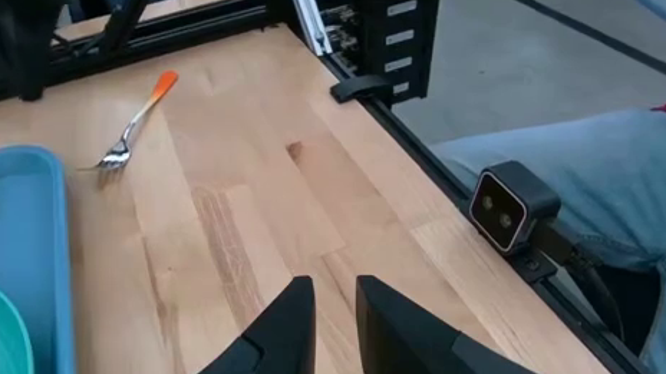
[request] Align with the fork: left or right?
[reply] left
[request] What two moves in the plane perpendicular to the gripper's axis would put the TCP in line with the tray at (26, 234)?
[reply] 0.227 meters left, then 0.095 meters down
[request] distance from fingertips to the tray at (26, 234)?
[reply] 0.356 meters
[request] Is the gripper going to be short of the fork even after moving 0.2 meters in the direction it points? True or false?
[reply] true
